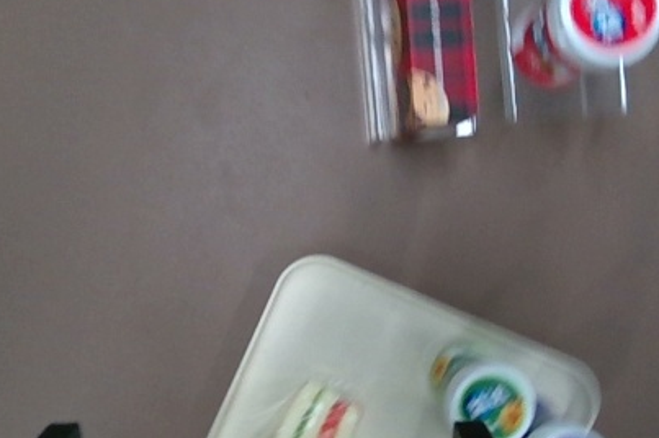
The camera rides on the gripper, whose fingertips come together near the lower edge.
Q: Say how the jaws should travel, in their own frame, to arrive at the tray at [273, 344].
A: 2.2 cm to the left, 9.1 cm down, 32.4 cm forward
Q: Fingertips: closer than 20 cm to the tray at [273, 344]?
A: nope
